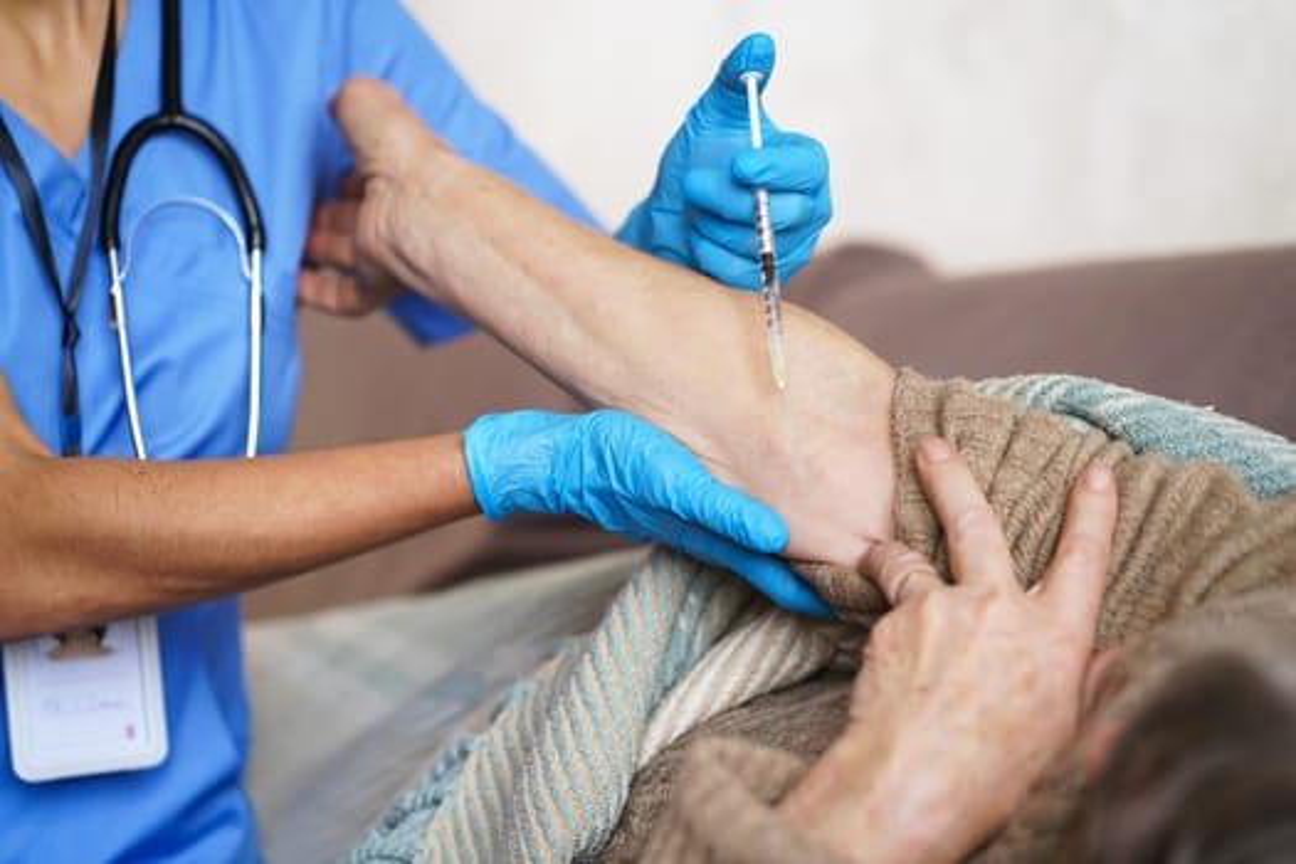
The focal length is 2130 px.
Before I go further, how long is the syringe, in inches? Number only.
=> 6.2
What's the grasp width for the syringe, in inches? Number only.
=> 0.3
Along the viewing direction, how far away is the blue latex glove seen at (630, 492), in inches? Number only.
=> 40.7
